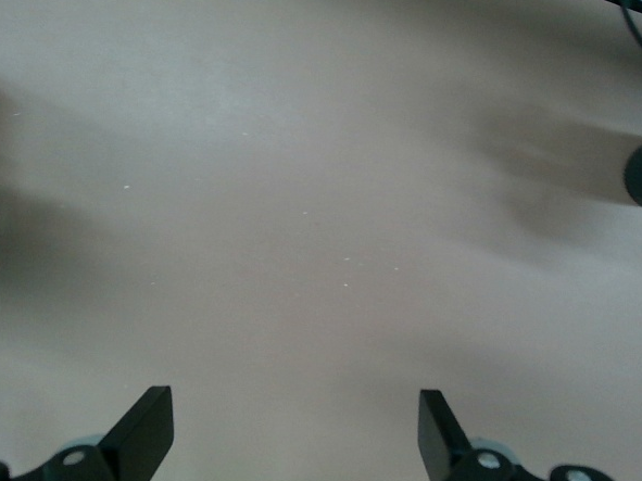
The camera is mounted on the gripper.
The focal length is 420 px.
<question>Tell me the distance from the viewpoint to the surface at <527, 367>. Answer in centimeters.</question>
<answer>61.6 cm from the camera.</answer>
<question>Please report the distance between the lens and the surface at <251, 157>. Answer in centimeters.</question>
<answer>That's 60.5 cm.</answer>
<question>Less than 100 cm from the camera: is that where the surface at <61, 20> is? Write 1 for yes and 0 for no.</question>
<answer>1</answer>
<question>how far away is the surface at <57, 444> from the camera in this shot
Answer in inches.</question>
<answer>Approximately 26.2 in.</answer>
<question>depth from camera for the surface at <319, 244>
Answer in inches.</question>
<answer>Roughly 24.1 in.</answer>
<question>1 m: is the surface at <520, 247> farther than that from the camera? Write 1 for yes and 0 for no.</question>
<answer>0</answer>
